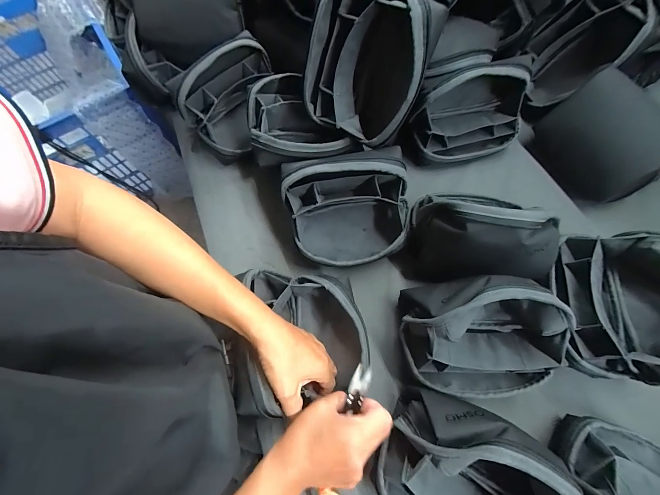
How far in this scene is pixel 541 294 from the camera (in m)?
0.271

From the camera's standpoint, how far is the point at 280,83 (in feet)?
1.419

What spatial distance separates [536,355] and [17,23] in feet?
9.506

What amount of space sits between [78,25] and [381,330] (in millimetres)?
1998

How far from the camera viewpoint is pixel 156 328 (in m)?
0.210

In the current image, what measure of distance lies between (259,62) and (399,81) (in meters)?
0.269

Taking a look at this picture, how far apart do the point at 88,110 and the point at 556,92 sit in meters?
1.464

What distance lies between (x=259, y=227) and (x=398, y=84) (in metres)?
0.289

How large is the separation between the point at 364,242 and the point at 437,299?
14.4cm

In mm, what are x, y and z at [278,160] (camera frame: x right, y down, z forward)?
(-69, -116, 393)

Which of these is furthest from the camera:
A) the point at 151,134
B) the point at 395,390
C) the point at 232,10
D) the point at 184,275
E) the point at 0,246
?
the point at 151,134

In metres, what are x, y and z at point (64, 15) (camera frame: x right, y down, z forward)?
(-1.304, -1.137, 1.441)

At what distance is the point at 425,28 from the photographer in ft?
0.948

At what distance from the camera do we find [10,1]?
5.561ft

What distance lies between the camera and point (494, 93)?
0.453 metres

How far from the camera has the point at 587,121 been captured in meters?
0.433

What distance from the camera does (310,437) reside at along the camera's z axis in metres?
0.273

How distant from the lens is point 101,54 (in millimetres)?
1918

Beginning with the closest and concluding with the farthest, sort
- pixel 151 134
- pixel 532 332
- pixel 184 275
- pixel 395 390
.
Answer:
pixel 184 275, pixel 532 332, pixel 395 390, pixel 151 134

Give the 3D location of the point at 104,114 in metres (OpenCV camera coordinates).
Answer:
(-0.885, -0.522, 1.152)

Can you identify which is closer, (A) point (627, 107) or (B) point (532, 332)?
(B) point (532, 332)

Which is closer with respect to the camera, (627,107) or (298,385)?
(298,385)

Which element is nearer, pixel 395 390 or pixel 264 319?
pixel 264 319
